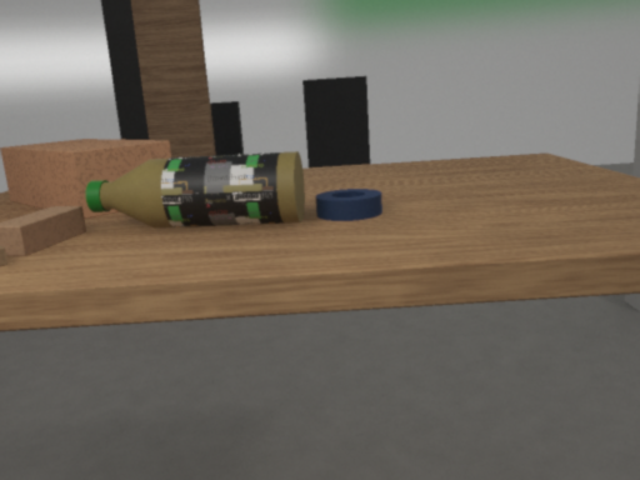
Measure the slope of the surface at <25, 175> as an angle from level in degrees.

~90 degrees

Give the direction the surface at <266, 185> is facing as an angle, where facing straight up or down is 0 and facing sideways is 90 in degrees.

~76 degrees

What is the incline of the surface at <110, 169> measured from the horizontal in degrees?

~90 degrees

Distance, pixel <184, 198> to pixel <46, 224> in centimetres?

~12 centimetres

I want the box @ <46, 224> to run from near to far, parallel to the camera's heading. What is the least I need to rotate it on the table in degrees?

~14 degrees

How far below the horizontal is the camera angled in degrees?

~14 degrees

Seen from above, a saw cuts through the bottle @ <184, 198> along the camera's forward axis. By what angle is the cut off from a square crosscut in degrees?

~6 degrees

